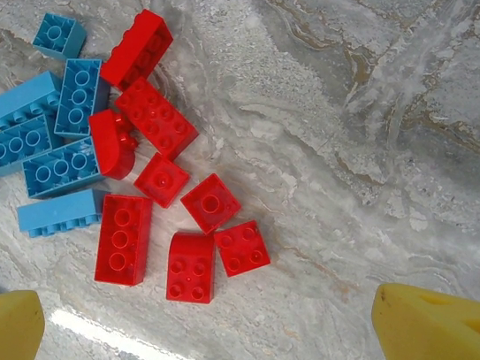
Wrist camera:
If the reds were pushed straight toward the blues, which way would it move from the camera's view, left or right? left
If the reds and the blues were both pushed rightward across the camera's view, which of the blues or the reds would be in the lead? the reds
